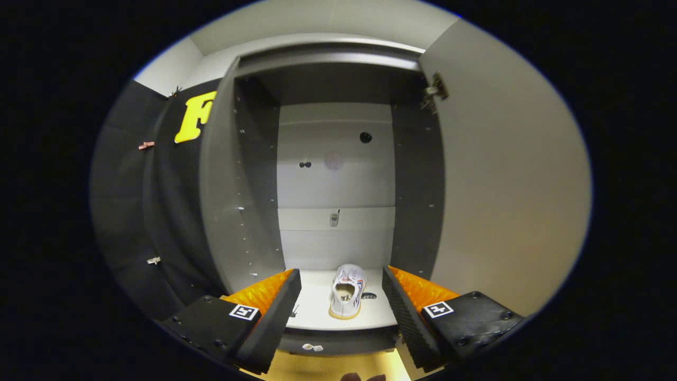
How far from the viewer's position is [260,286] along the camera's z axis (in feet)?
0.319

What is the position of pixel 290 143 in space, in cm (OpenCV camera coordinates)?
(-14.3, -17.3, 44.7)

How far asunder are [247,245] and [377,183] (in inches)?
14.34

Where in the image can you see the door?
(508, 174)

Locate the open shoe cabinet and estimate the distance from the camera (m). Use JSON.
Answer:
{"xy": [336, 174], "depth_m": 0.463}

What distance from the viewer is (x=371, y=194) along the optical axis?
474mm

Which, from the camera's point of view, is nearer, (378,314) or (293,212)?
(378,314)

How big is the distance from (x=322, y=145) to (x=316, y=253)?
35.2cm

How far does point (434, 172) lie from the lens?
26.5 centimetres

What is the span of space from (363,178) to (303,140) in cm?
20.4

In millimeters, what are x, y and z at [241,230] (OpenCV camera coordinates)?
(-178, 67, 267)

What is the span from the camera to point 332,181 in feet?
1.526

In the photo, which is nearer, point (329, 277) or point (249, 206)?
point (249, 206)

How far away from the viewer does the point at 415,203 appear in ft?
1.133

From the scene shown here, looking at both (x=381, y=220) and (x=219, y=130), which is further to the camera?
(x=381, y=220)

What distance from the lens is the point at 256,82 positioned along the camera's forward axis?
25.3cm

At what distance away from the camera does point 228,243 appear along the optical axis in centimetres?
22.0

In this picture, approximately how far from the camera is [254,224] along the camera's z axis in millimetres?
318

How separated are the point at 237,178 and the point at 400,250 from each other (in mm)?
419
